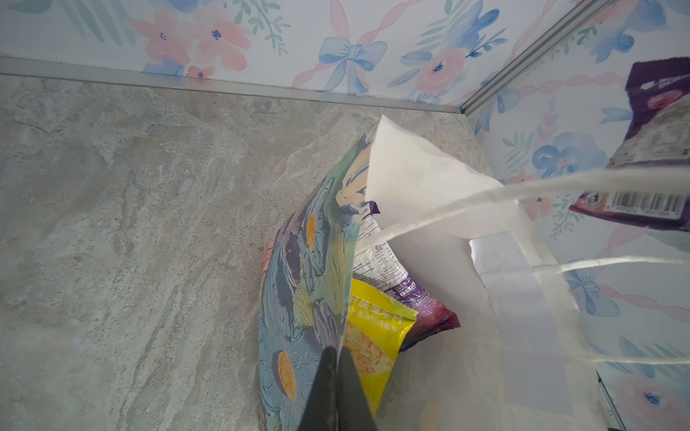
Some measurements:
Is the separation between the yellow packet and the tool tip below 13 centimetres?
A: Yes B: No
A
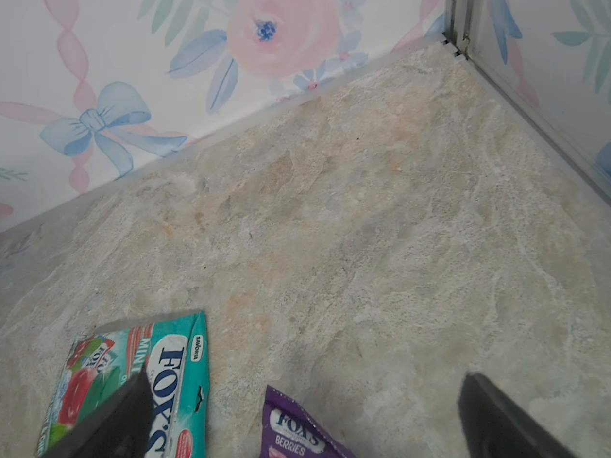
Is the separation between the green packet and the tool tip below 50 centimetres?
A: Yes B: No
A
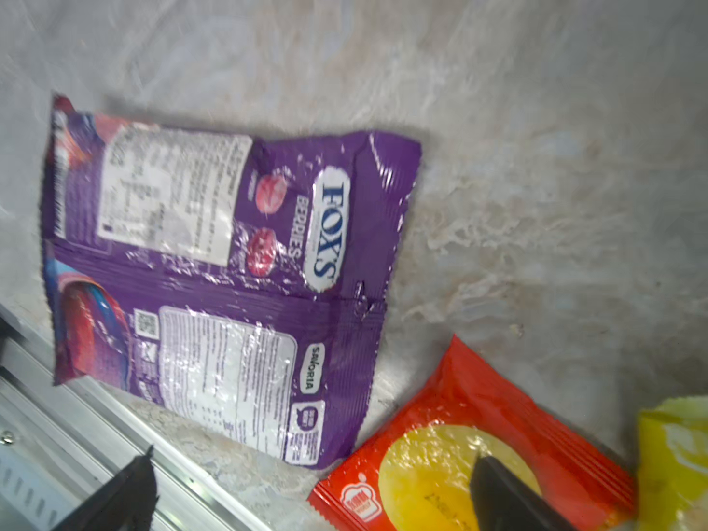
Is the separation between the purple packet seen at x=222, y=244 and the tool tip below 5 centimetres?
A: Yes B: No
B
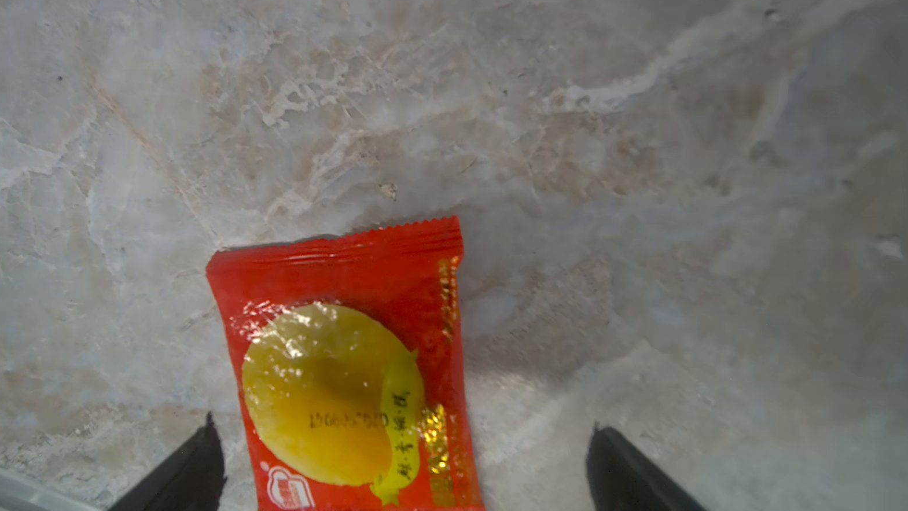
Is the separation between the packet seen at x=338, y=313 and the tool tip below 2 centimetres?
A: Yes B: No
B
